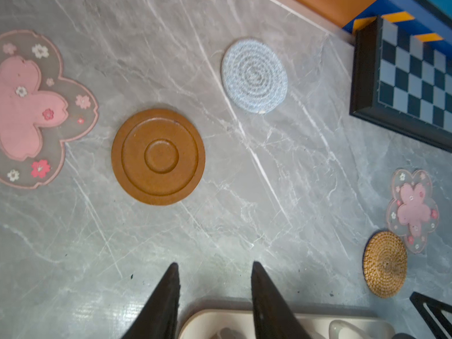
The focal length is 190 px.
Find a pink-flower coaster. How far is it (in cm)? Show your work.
Pixel: (19, 110)
Opposite edges: (22, 30), (22, 187)
Size in the image = 187 − 30 = 157 px
Physical size ≈ 15.7 cm
Distance from the camera = focal length × physical size ÷ size in the image = 190 × 15.7 ÷ 157 = 19.0 cm
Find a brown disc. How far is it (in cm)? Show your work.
Pixel: (158, 151)
Opposite edges: (158, 109), (158, 204)
Size in the image = 204 − 109 = 95 px
Physical size ≈ 10.8 cm
Distance from the camera = focal length × physical size ÷ size in the image = 190 × 10.8 ÷ 95 = 21.6 cm
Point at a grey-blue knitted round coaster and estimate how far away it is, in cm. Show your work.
Pixel: (254, 71)
Opposite edges: (229, 48), (277, 105)
Size in the image = √((277 − 229)² + (105 − 48)²) = 75 px
Physical size ≈ 10.4 cm
Distance from the camera = focal length × physical size ÷ size in the image = 190 × 10.4 ÷ 75 = 26.3 cm
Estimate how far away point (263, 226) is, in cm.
28.0
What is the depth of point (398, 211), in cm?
36.8
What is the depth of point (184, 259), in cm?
24.4
